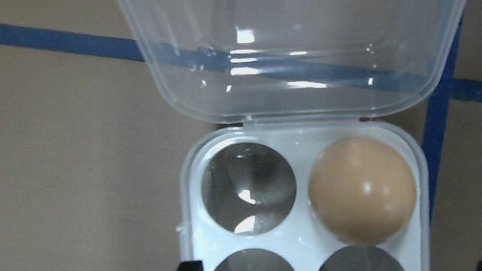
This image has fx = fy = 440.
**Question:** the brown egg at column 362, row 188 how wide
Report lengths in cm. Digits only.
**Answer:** 3.9

